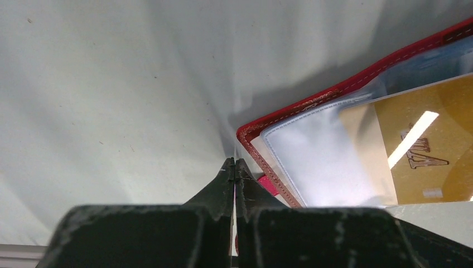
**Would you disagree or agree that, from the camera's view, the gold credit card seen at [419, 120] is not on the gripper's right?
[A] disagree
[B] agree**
A

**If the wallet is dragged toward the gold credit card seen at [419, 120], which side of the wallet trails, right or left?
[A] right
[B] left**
B

